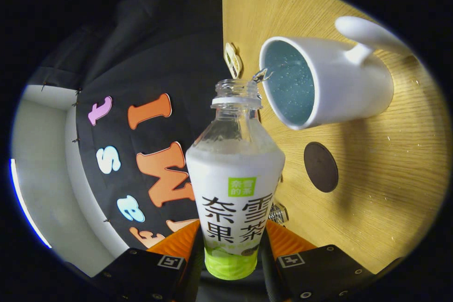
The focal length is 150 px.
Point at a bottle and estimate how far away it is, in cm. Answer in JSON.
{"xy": [235, 157], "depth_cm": 7.4}
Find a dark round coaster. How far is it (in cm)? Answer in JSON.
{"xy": [319, 161], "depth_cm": 28.4}
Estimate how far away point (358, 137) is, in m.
0.165
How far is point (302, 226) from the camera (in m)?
0.475
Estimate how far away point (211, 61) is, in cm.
74.0
